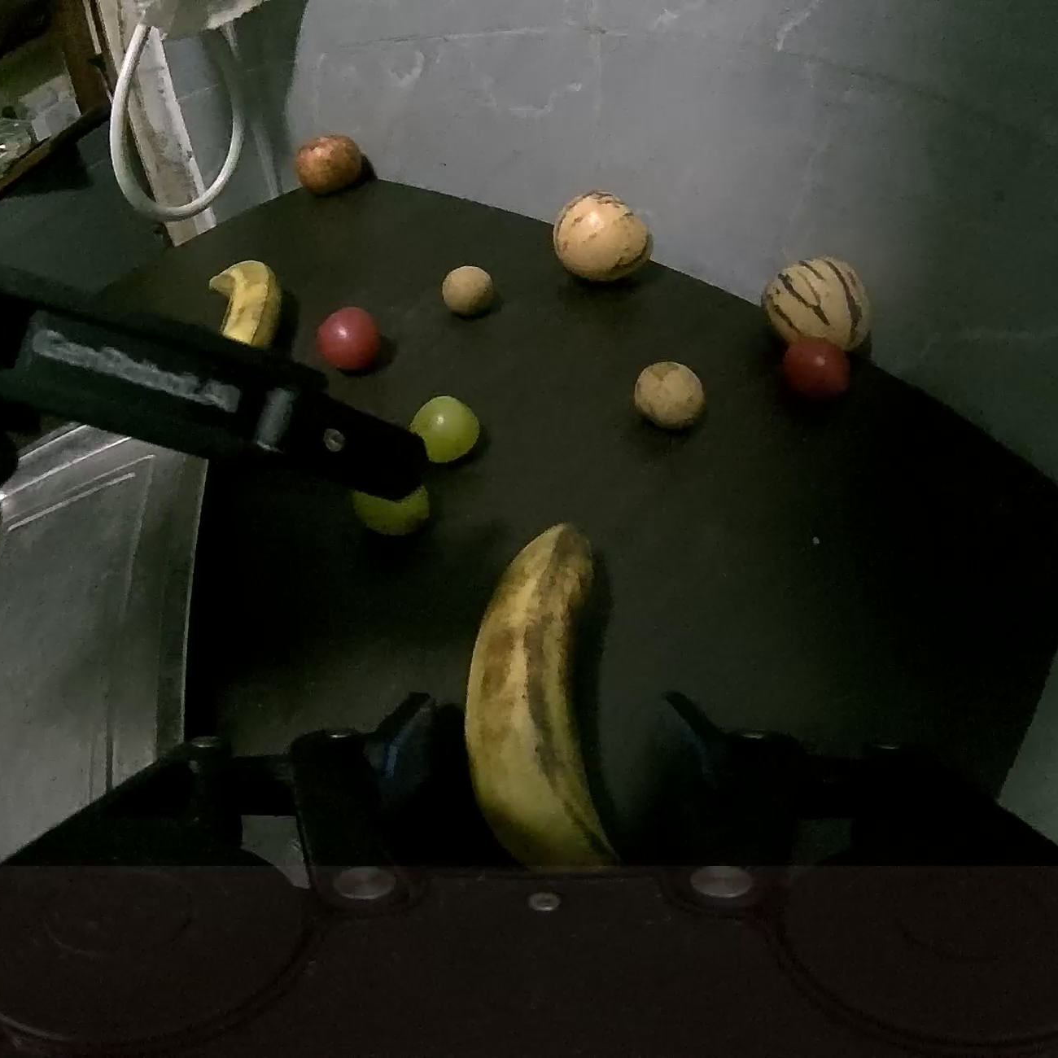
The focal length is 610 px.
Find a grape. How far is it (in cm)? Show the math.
Location: (448, 427)
Endpoints: (429, 400), (463, 455)
Size in pixels = √((463 − 429)² + (455 − 400)²) = 65 px
Real size ≈ 2.5 cm
Distance from the camera = focal length × real size ÷ size in pixels = 610 × 2.5 ÷ 65 = 23.5 cm
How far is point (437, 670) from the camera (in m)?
0.188
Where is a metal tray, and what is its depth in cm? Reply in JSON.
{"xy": [59, 692], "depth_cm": 18.6}
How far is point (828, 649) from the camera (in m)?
0.182
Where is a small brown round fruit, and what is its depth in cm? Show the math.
Location: (670, 395)
Endpoints: (634, 395), (703, 395)
Size in pixels = 703 − 634 = 69 px
Real size ≈ 2.7 cm
Distance from the camera = focal length × real size ÷ size in pixels = 610 × 2.7 ÷ 69 = 23.9 cm
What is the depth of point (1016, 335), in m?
0.200
